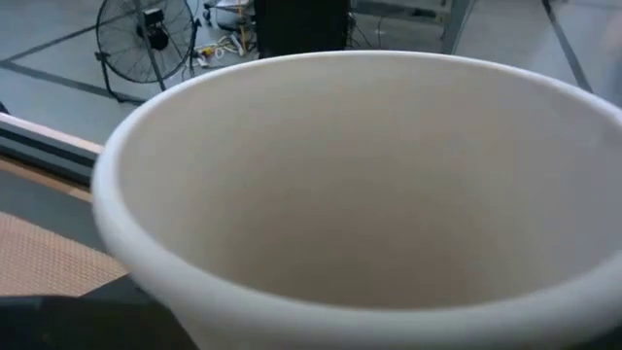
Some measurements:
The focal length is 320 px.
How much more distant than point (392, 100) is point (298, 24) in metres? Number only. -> 1.921
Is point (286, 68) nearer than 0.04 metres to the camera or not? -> no
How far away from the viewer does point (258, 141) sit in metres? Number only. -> 0.095
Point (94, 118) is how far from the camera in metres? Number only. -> 1.678
